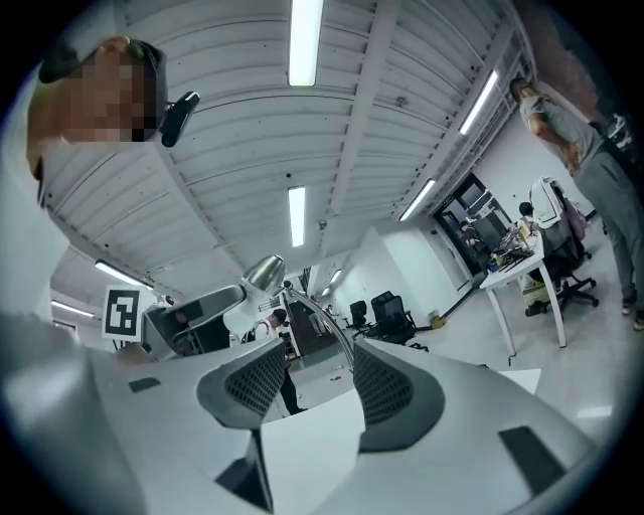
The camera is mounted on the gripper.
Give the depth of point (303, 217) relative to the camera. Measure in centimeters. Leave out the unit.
207
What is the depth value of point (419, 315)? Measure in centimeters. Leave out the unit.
286
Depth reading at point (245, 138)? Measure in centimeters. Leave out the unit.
121
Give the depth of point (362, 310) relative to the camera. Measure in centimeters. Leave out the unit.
434
